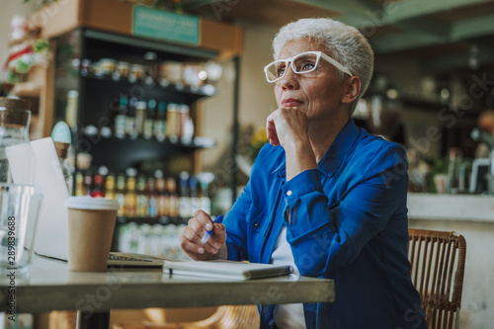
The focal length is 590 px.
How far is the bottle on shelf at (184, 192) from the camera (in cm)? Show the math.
Endpoints: (184, 171), (184, 218)
Physical span ≈ 39.6 cm
Span in the image = 218 - 171 = 47 px
Depth = focal length * physical span / span in the image = 590 * 39.6 / 47 = 497.1 cm
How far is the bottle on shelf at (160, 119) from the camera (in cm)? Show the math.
Endpoints: (160, 101), (160, 141)
Physical span ≈ 33.5 cm
Span in the image = 141 - 101 = 40 px
Depth = focal length * physical span / span in the image = 590 * 33.5 / 40 = 494.1 cm
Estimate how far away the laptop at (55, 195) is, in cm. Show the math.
Endpoints: (6, 149), (161, 265)
Physical span ≈ 42.2 cm
Span in the image = sqrt((161 - 6)^2 + (265 - 149)^2) = 194 px
Depth = focal length * physical span / span in the image = 590 * 42.2 / 194 = 128.3 cm
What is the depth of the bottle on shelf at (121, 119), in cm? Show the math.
Endpoints: (122, 95), (119, 138)
Physical span ≈ 34.5 cm
Span in the image = sqrt((122 - 119)^2 + (138 - 95)^2) = 43 px
Depth = focal length * physical span / span in the image = 590 * 34.5 / 43 = 473.4 cm
